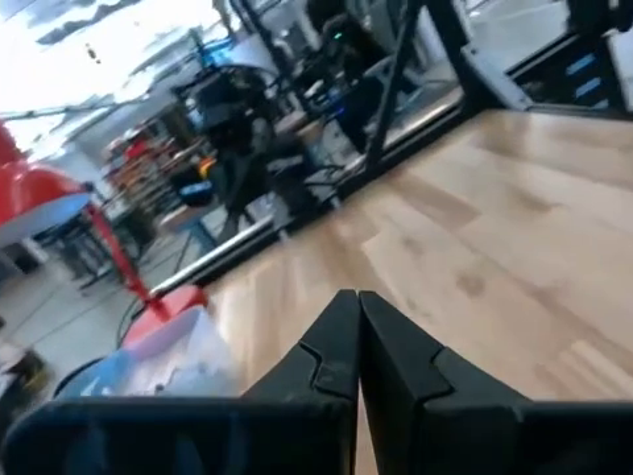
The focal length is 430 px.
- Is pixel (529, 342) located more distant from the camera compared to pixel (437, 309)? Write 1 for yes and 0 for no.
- 0
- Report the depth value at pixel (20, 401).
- 3695 mm
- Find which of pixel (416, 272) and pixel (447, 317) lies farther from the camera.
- Pixel (416, 272)
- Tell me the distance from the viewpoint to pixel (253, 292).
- 649 mm
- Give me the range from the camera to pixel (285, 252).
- 715 mm
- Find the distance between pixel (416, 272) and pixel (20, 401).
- 4422 mm
